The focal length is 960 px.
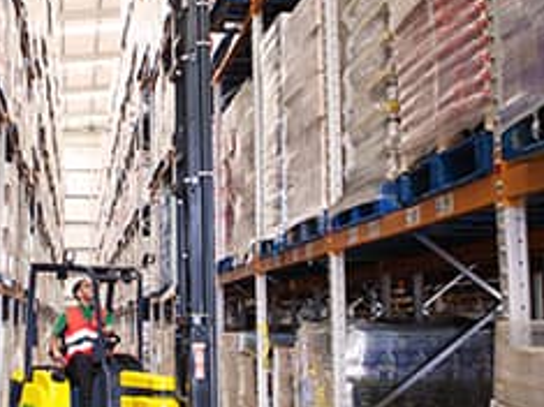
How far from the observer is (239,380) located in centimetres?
744

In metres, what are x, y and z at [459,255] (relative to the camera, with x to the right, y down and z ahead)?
(1.14, 0.32, 6.12)

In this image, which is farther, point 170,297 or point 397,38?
point 170,297

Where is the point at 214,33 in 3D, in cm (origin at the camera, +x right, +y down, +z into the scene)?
(-49, -144, 810)

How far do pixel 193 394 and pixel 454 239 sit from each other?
191 centimetres

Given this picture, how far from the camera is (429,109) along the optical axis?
3.62 meters

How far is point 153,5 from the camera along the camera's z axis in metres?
11.4

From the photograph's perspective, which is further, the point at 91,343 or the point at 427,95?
the point at 91,343

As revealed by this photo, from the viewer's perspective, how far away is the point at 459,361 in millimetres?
4806

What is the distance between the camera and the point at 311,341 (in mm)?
5156

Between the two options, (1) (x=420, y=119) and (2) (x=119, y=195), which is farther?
(2) (x=119, y=195)

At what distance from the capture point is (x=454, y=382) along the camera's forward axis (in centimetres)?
479

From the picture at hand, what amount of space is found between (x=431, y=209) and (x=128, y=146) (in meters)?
14.2

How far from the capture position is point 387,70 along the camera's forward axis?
4.07 meters

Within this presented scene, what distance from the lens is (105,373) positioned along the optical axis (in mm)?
7384

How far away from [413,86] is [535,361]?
4.47 feet

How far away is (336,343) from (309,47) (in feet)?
5.06

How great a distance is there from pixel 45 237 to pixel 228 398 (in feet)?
46.0

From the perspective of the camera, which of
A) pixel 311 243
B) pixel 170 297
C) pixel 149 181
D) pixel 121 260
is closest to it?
pixel 311 243

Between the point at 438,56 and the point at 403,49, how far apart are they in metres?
0.36

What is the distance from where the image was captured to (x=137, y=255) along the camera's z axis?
16.3 metres

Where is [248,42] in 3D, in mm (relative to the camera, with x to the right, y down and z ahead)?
(-188, -1274, 7631)

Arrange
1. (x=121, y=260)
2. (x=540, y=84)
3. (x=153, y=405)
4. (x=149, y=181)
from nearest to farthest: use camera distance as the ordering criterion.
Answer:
(x=540, y=84) → (x=153, y=405) → (x=149, y=181) → (x=121, y=260)
